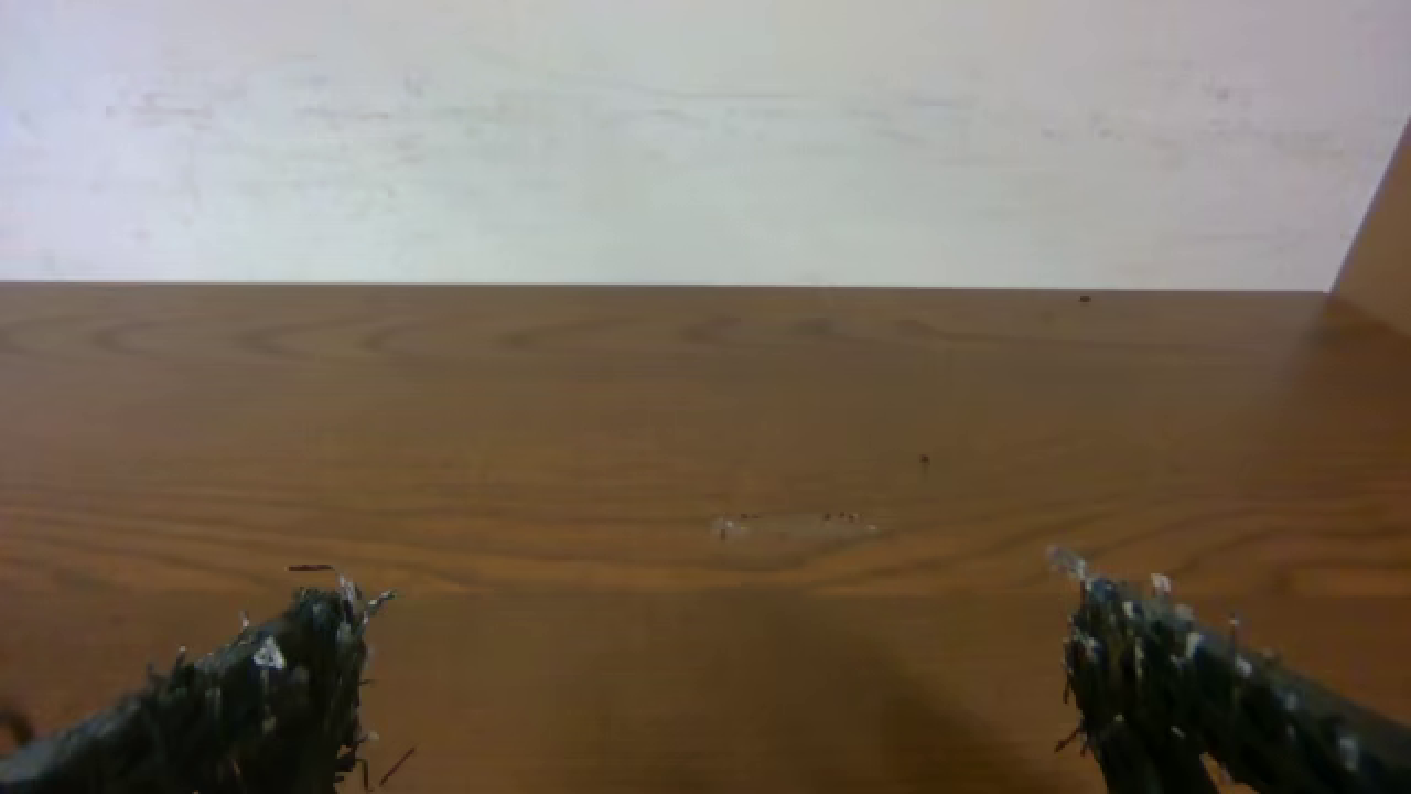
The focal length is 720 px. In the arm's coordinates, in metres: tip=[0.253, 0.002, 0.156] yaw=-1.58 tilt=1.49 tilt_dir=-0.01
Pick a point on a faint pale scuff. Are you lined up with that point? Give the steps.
Faint pale scuff: at (783, 526)
Going straight down, the gripper lands: below the picture
Error right in the picture ≈ 0.041 m
Error up in the picture ≈ 0.219 m
Picture right, in the arm's axes = (cos(yaw), sin(yaw)) = (cos(-1.58), sin(-1.58)) = (-0.009, -1.000)
Picture up, in the arm's axes = (-sin(yaw), cos(yaw)) = (1.000, -0.009)
Move = error right × picture right + error up × picture up = 0.041 × (-0.009, -1.000) + 0.219 × (1.000, -0.009) = (0.219, -0.043) m
Goal = tip + move = (0.253, 0.002) + (0.219, -0.043) = (0.472, -0.041) m
Distance to move = √(0.219² + (-0.043)²) = 0.223 m
Lined up (within 0.02 m)? 0.223 ≥ 0.02, so no
